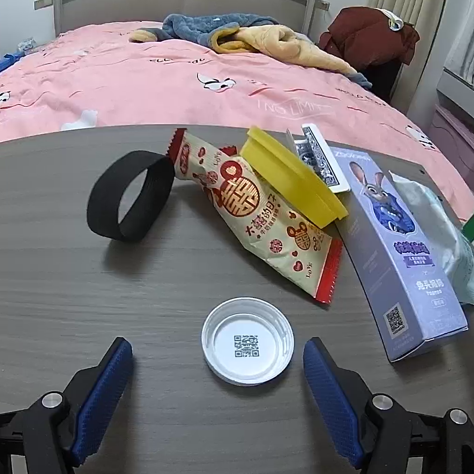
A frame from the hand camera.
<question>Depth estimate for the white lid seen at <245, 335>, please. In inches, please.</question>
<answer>5.0in</answer>
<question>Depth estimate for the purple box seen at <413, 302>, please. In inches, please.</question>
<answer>4.5in</answer>
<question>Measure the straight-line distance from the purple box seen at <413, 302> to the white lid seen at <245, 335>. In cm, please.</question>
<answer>8.4cm</answer>
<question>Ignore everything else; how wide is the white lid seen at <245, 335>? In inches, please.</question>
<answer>1.6in</answer>
